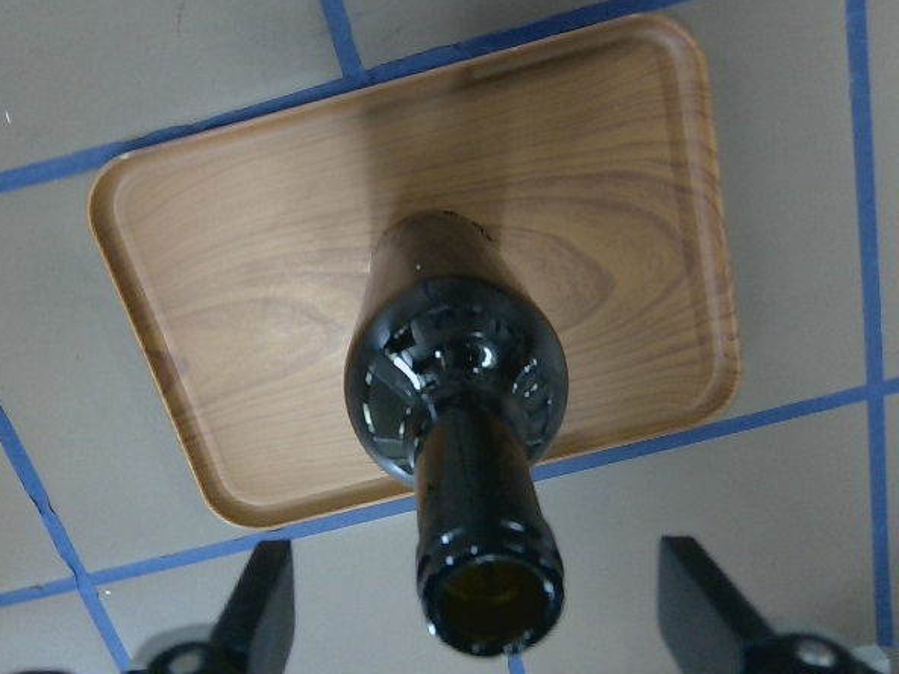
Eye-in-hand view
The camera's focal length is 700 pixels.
The forward offset of the tray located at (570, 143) from the gripper's fingertips along the gripper's pointing direction is 8.2 inches.
In the end effector frame, the vertical misalignment between the approach axis and the tray is 4.7 inches up.
Centering the tool tip on the tray calls for a sideways translation of 2.5 inches right.
